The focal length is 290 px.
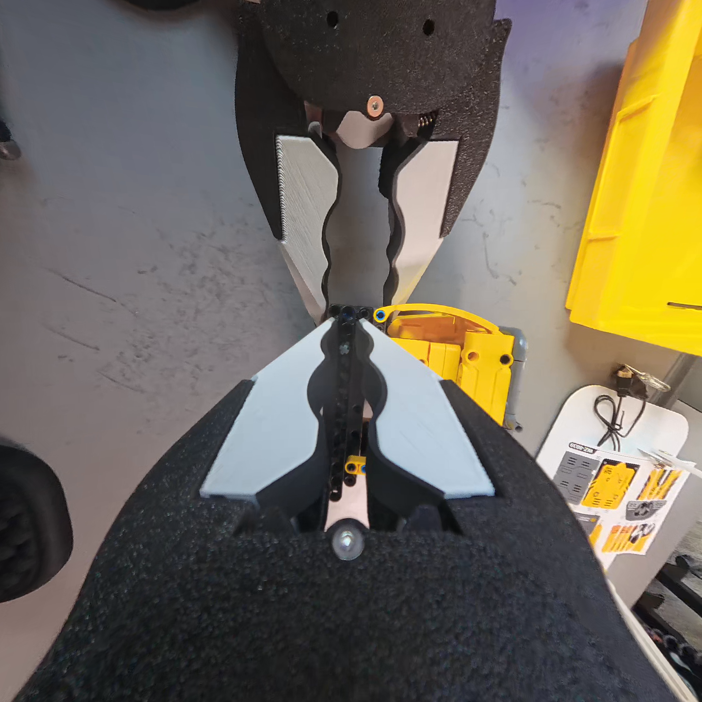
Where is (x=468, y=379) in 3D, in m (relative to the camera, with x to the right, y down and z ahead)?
(0.061, 0.015, 0.152)

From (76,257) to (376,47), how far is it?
214mm

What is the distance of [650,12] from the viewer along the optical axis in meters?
0.18

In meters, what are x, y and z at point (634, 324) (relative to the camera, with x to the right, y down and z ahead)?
(0.200, -0.018, 0.208)

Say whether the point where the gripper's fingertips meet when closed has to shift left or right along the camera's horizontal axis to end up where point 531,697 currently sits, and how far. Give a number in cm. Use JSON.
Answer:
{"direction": "right", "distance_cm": 2.3}

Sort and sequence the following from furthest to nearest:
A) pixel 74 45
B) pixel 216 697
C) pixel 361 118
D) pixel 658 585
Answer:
pixel 658 585 → pixel 74 45 → pixel 361 118 → pixel 216 697

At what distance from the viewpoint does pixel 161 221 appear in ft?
0.64

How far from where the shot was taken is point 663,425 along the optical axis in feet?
1.01

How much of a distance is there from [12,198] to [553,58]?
1.213ft

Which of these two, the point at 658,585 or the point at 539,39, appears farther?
the point at 658,585

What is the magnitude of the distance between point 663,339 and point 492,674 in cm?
23.0

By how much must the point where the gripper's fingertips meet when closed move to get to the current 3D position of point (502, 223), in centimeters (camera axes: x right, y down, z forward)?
(12.0, -8.6, 8.0)

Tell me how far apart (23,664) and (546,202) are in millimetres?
586

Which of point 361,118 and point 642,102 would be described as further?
point 642,102

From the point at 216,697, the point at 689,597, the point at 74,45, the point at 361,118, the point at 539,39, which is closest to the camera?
the point at 216,697

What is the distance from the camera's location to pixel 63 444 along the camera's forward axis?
21.8 centimetres

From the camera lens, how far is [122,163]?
0.604ft

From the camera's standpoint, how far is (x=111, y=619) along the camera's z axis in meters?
0.04

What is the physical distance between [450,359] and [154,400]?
0.701ft

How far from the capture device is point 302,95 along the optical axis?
0.10m

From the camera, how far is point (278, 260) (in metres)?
0.21

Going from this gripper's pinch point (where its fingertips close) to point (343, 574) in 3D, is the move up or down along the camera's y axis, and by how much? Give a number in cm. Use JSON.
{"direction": "down", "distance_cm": 5.1}

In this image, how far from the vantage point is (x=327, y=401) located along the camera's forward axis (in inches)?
6.22

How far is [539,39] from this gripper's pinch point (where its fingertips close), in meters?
0.25

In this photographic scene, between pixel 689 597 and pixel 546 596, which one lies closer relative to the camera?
pixel 546 596

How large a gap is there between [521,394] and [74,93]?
1.271ft

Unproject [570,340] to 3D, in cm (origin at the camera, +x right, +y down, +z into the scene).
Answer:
(20.0, -1.0, 26.9)
